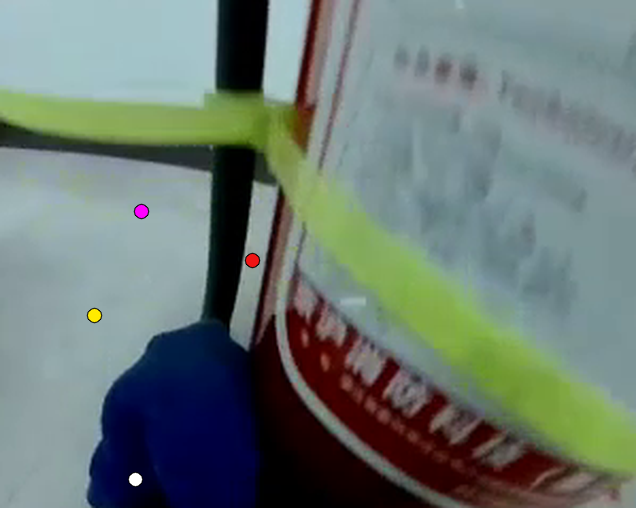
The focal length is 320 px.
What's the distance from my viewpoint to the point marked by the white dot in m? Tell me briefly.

That's 0.071 m.

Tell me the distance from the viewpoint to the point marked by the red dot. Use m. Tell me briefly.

It's roughly 0.309 m from the lens.

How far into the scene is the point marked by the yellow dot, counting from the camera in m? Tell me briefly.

Roughly 0.200 m.

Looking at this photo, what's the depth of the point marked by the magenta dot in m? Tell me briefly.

I'd estimate 0.352 m.

